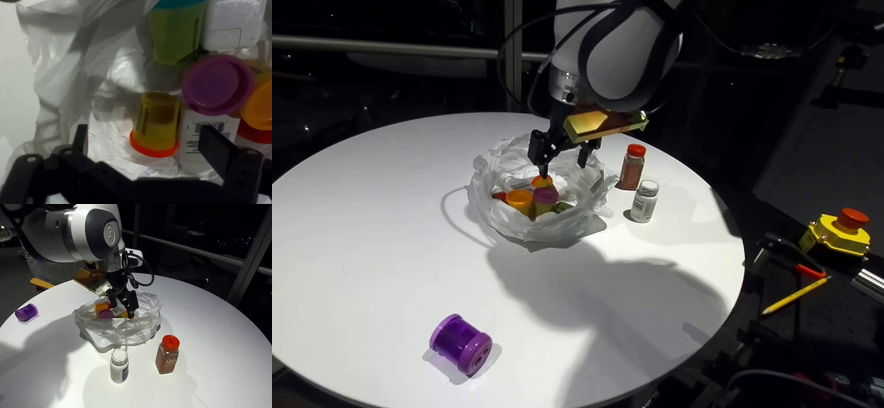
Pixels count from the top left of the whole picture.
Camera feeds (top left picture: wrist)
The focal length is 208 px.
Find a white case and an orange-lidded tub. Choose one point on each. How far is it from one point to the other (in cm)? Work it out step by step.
White case: at (233, 25), depth ≈ 16.3 cm
Orange-lidded tub: at (266, 102), depth ≈ 16.5 cm
Gap in the image plane ≈ 6.6 cm
Depth gap = 16.5 - 16.3 = 0.2 cm
Straight-line distance = sqrt(gap in the image plane^2 + depth gap^2) = sqrt(6.6^2 + 0.2^2) = 6.6 cm
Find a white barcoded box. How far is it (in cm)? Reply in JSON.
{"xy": [189, 136], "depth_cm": 21.1}
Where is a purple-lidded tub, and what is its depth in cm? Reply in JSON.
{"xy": [218, 85], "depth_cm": 16.3}
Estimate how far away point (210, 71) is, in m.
0.159
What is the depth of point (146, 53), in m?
0.201
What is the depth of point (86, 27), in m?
0.116
